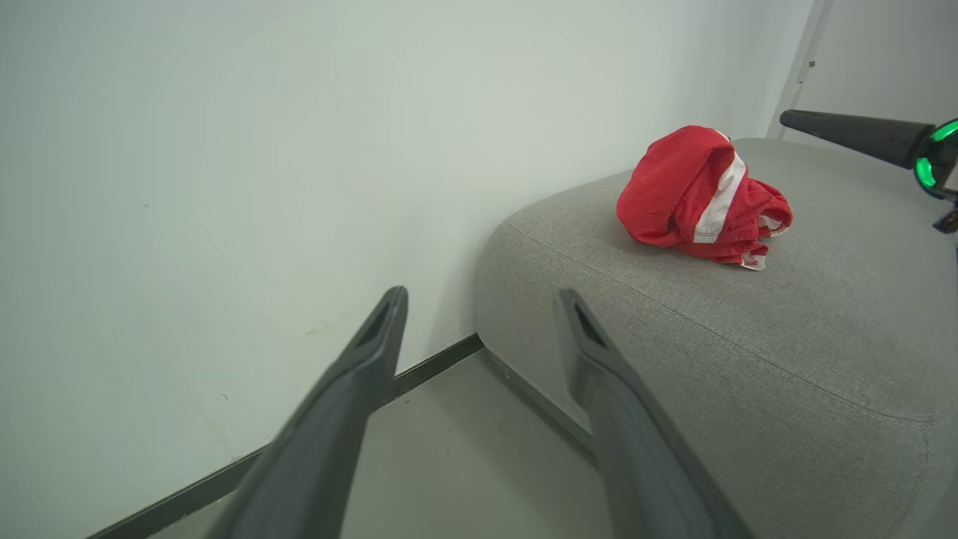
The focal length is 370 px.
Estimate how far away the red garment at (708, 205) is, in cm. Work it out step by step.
Physical span ~ 14.8 cm
Edges: (640, 162), (758, 237)
Span in pixels = sqrt((758 - 640)**2 + (237 - 162)**2) = 140 px
Depth = focal length * physical span / span in pixels = 370 * 14.8 / 140 = 39.1 cm
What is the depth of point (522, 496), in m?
0.518
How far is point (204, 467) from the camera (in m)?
0.472
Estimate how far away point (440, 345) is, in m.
0.691
